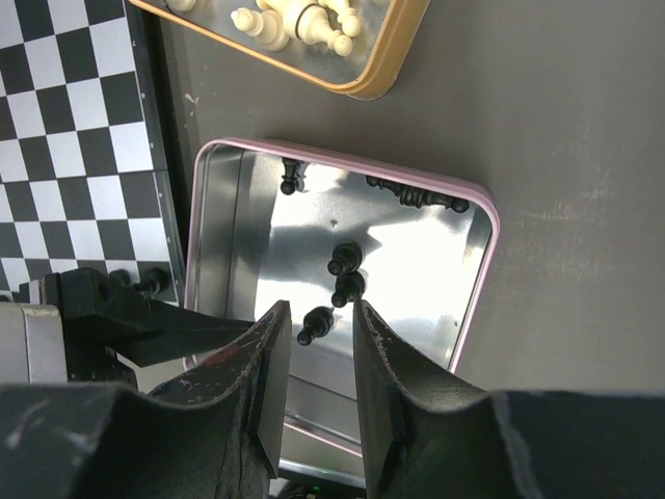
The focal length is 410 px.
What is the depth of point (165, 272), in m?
0.33
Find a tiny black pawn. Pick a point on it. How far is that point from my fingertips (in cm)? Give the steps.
Where the fingertips would meet: at (322, 308), depth ~ 14.9 cm
Tiny black pawn: at (317, 322), depth ~ 29.6 cm
Forward = object depth - fingertip depth = 29.6 - 14.9 = 14.7 cm
Right of the fingertips ~ -0.7 cm
Down from the fingertips ~ 3.0 cm
Distance = sqrt(forward**2 + right**2 + down**2) = sqrt(14.7**2 + (-0.7)**2 + 3.0**2) = 15.0 cm
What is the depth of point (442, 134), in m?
0.25
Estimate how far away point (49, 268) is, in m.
0.38
